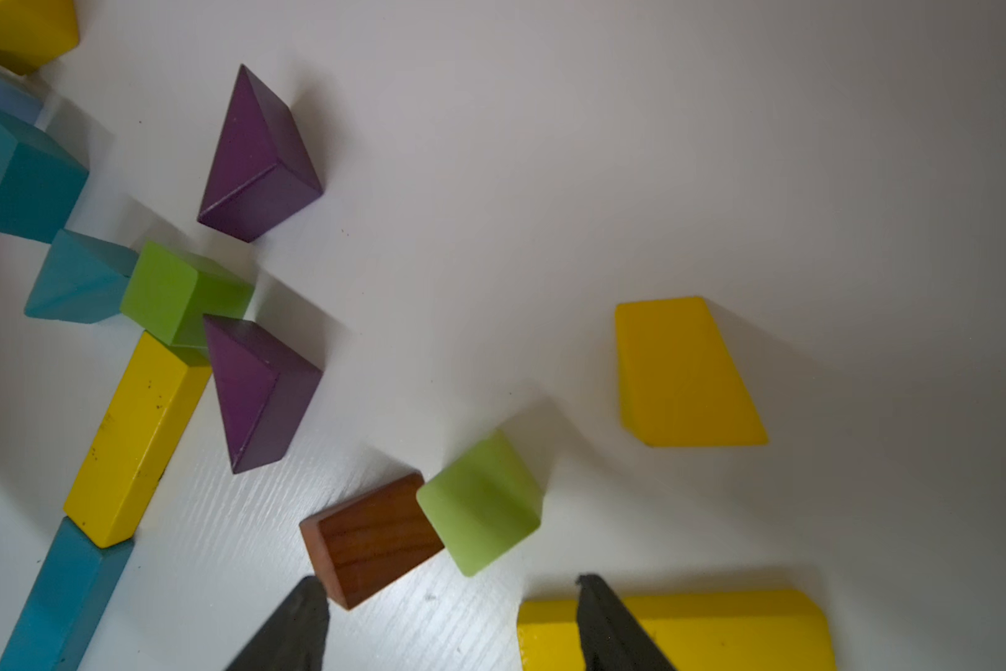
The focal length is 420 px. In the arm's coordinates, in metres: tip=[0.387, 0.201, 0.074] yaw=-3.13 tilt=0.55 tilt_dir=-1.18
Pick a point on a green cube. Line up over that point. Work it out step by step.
Green cube: pixel (482, 500)
Spot straight below the gripper: (472, 544)
Offset right in the image ≈ 0.003 m
Offset up in the image ≈ 0.013 m
Image right, in the arm's axes = (cos(yaw), sin(yaw)) = (cos(-3.13), sin(-3.13)) = (-1.000, -0.012)
Image up, in the arm's axes = (-sin(yaw), cos(yaw)) = (0.012, -1.000)
Move = offset right × image right + offset up × image up = 0.003 × (-1.000, -0.012) + 0.013 × (0.012, -1.000) = (-0.003, -0.013) m
New position = tip + move = (0.387, 0.201) + (-0.003, -0.013) = (0.384, 0.188) m
Length of the move = √((-0.003)² + (-0.013)²) = 0.013 m
Lined up before moving (within 0.02 m)? 0.013 < 0.02, so yes
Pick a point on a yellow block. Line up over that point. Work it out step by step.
Yellow block: pixel (164, 378)
Spot straight below the gripper: (472, 544)
Offset right in the image ≈ -0.138 m
Offset up in the image ≈ 0.048 m
Image right, in the arm's axes = (cos(yaw), sin(yaw)) = (cos(-3.13), sin(-3.13)) = (-1.000, -0.012)
Image up, in the arm's axes = (-sin(yaw), cos(yaw)) = (0.012, -1.000)
Move = offset right × image right + offset up × image up = -0.138 × (-1.000, -0.012) + 0.048 × (0.012, -1.000) = (0.139, -0.046) m
New position = tip + move = (0.387, 0.201) + (0.139, -0.046) = (0.526, 0.155) m
Length of the move = √(0.139² + (-0.046)²) = 0.146 m
Lined up before moving (within 0.02 m)? 0.146 ≥ 0.02, so no
